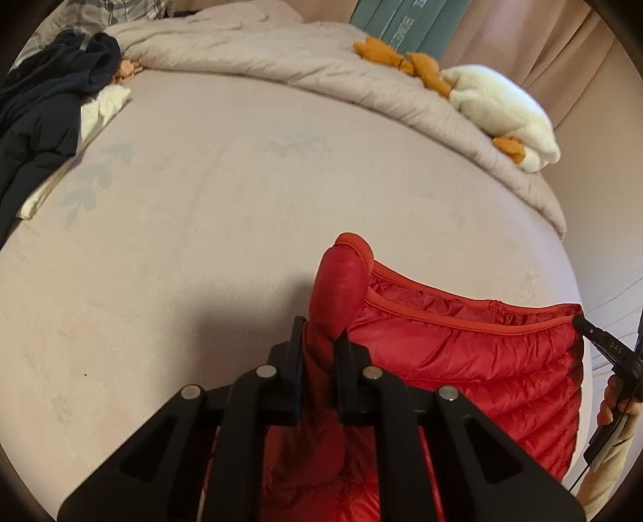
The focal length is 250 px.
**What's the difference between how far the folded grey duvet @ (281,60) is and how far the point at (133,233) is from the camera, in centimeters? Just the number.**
18.7

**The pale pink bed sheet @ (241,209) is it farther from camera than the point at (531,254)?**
No

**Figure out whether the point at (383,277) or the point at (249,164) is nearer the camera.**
point at (383,277)

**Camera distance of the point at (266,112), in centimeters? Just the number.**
33.8

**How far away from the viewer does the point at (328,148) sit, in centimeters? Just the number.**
32.9

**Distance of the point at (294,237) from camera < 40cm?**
Yes

